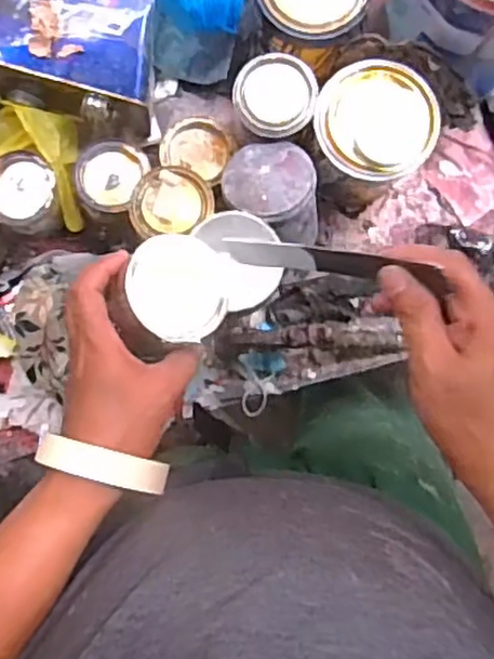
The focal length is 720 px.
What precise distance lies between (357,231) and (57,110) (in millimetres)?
327

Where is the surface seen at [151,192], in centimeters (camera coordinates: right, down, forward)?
(-8.3, -12.0, 60.8)

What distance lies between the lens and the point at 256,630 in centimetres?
32.8

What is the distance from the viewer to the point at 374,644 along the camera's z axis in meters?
0.335

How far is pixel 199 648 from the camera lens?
1.045ft

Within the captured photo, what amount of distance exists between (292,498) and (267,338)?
217 mm

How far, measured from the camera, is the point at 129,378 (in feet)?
1.495

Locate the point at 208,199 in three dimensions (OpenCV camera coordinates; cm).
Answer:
(-3.5, -11.4, 61.2)

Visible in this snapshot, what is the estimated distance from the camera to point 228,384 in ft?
2.387

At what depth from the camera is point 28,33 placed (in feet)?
1.994

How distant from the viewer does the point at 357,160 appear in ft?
2.016

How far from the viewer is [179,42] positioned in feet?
2.368

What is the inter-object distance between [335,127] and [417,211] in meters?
0.177

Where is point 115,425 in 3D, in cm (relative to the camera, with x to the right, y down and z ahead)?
(-8.3, 5.8, 45.0)

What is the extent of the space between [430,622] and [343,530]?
0.062 m

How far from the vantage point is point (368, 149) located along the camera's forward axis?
2.011ft
